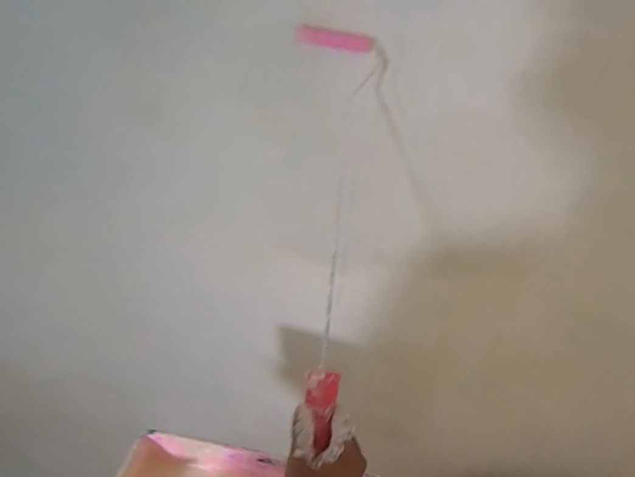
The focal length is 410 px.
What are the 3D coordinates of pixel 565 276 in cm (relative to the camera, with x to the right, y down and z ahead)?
(52.9, 8.1, 87.9)

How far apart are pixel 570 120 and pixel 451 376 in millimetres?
637

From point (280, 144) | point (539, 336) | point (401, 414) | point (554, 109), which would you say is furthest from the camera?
point (401, 414)

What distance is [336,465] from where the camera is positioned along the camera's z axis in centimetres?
35.4

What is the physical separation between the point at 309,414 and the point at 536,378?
81.6 centimetres

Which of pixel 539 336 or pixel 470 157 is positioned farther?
pixel 539 336

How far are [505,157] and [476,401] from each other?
0.621m

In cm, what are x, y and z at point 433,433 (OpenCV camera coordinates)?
(30.1, 50.4, 106.7)

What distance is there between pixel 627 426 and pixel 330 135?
942mm

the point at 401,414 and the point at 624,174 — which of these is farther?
the point at 401,414

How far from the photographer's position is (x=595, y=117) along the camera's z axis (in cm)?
68.4

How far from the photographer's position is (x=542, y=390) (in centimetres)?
99.3

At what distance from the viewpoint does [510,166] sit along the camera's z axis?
0.777 metres

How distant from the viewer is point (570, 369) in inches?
37.54

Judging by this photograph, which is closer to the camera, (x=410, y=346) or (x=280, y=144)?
(x=280, y=144)

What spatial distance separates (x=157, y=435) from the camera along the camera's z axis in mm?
577

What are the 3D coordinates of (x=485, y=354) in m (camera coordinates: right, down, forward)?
(0.407, 0.280, 0.999)

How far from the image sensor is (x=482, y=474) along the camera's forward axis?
107.5 cm

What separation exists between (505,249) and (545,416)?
455 millimetres

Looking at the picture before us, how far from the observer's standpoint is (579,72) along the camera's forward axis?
634 mm

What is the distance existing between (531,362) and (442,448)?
0.326m

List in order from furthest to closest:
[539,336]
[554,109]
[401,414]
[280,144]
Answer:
[401,414]
[539,336]
[554,109]
[280,144]

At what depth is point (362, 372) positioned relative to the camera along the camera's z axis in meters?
0.987
